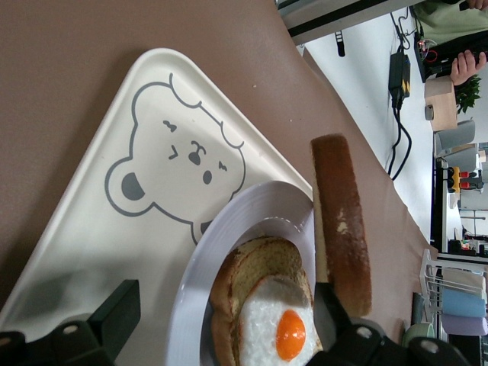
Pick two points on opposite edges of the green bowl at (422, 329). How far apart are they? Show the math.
Actual size ~ 7.4 cm
Opposite edges: (403, 338), (432, 327)
Size in pixels = sqrt((432 - 403)**2 + (338 - 327)**2) = 31 px
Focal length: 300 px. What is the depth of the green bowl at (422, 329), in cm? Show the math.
Distance = focal length * actual size / size in pixels = 300 * 7.4 / 31 = 71.6 cm
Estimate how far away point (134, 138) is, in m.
0.181
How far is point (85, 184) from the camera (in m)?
0.157
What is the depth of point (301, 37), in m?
0.315
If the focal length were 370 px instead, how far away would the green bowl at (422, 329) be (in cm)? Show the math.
Distance = focal length * actual size / size in pixels = 370 * 7.4 / 31 = 88.3 cm
